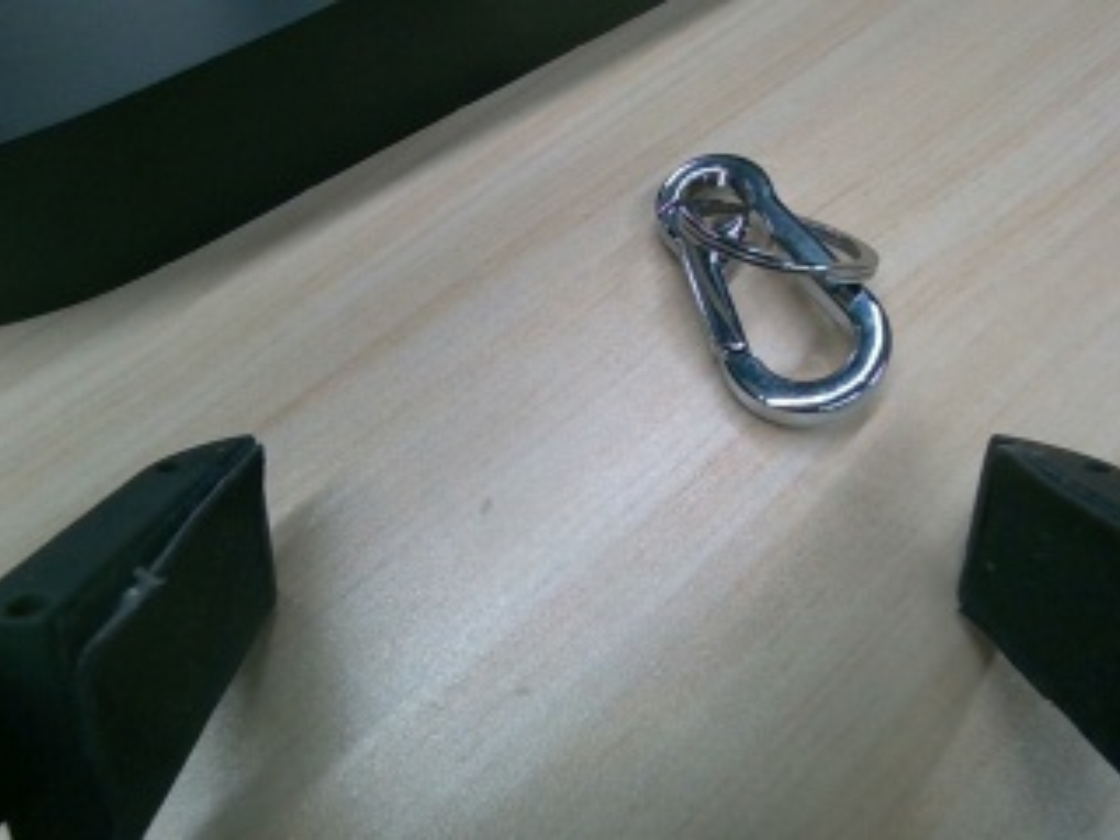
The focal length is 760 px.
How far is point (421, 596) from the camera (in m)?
0.099
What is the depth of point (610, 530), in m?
0.103
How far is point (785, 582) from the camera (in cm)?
10.0
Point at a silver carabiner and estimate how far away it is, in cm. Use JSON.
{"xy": [715, 197], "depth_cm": 12.5}
